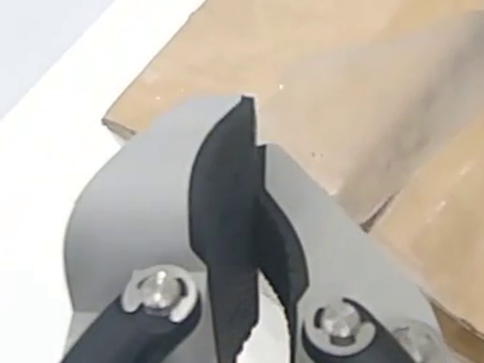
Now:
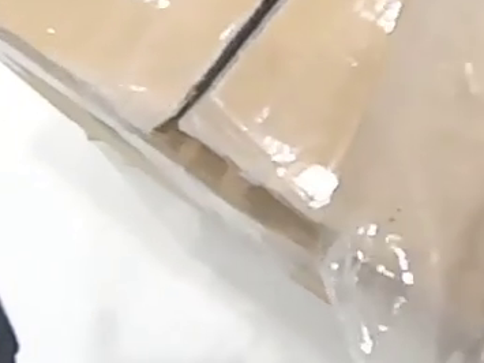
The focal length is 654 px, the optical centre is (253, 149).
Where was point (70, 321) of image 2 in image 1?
out of view
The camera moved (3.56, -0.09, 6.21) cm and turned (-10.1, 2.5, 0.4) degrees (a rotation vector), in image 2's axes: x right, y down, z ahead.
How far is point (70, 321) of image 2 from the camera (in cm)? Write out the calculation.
In image 1: out of view, so can't triangulate
Depth by eye ≈ 31.3 cm
